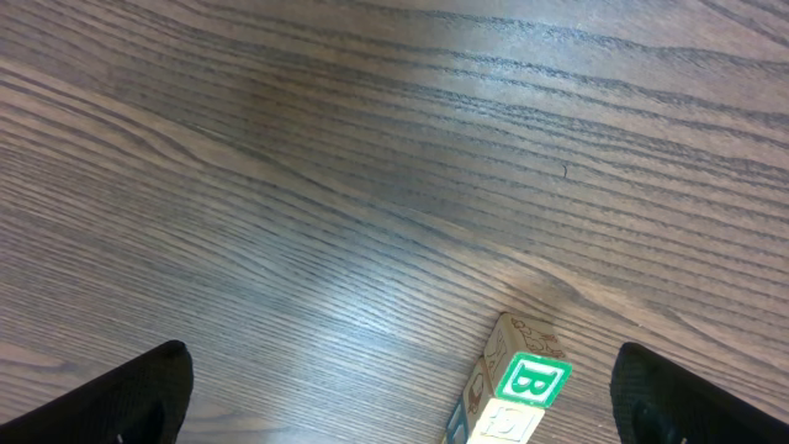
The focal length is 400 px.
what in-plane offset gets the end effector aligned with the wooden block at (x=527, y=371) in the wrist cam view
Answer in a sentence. Before approaching the wooden block at (x=527, y=371), the arm must first move 6.2 centimeters to the right and 7.3 centimeters down.
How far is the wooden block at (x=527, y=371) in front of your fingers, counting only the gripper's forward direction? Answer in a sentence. The remaining forward travel before the fingers are even with the wooden block at (x=527, y=371) is 6.7 centimeters.
